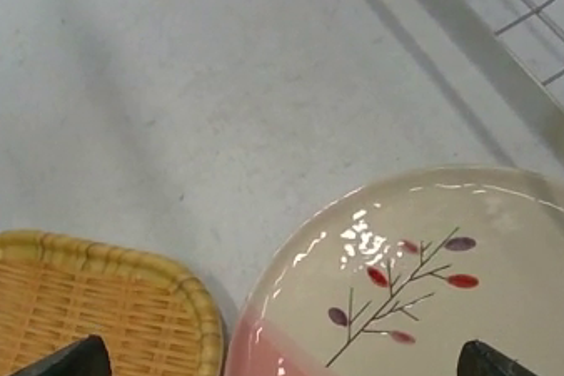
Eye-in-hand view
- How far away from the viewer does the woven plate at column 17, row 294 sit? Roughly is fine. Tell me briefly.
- Roughly 371 mm from the viewpoint.
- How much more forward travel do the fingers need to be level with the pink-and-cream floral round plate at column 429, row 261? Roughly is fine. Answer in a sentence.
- The pink-and-cream floral round plate at column 429, row 261 is 128 mm ahead.
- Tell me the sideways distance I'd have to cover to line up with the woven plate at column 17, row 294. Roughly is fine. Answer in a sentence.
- I'd say 161 mm left.
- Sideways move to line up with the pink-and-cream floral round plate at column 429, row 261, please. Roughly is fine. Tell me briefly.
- 64 mm right, roughly.
